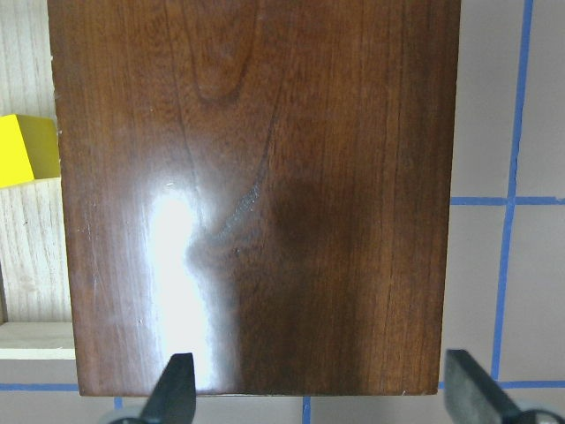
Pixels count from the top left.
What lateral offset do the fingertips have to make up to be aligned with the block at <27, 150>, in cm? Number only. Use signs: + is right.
-20.8

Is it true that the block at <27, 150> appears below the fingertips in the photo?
no

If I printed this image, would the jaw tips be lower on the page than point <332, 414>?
no

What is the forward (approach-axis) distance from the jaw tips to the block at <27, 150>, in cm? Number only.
15.7

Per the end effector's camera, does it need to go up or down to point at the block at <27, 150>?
up

